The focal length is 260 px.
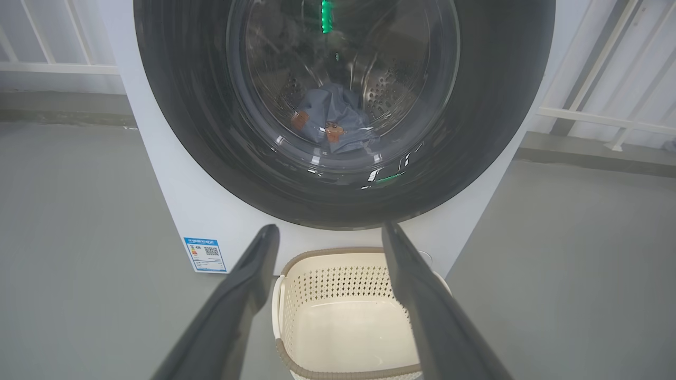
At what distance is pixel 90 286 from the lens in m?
0.531

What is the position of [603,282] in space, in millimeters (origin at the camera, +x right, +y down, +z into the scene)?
(706, 258, 649)

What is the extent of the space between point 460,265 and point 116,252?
0.859 m

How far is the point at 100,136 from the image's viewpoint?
97.5cm

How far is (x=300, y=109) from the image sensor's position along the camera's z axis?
43.4 cm

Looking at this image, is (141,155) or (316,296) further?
(141,155)

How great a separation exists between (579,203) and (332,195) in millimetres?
1090

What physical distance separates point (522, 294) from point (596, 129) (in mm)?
1366

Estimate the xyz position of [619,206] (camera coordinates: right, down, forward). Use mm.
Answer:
(1120, 82, 971)

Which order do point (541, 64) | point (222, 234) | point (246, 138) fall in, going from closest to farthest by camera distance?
point (541, 64) < point (246, 138) < point (222, 234)

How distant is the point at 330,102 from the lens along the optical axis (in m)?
0.429

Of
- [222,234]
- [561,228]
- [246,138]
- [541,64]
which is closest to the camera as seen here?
[541,64]

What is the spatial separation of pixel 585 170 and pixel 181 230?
1675 millimetres

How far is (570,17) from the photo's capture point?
297 millimetres

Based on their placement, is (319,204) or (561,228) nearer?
(319,204)

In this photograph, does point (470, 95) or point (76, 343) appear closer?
point (470, 95)

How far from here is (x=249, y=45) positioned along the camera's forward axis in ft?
1.106

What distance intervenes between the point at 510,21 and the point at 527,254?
682 millimetres

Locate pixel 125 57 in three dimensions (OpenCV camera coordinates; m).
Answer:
(-0.274, -0.165, 0.317)

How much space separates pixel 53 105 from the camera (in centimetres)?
100.9

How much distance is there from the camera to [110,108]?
40.24 inches

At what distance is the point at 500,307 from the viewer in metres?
0.571

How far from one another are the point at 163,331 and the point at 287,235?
0.974ft
